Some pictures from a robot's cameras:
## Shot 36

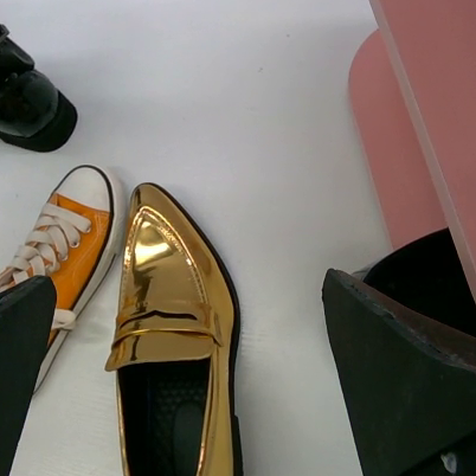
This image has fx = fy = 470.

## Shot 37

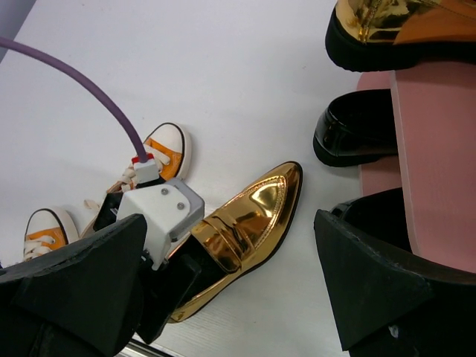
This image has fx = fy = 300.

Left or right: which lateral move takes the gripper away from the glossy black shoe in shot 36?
Right
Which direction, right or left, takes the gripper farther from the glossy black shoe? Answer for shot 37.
Left
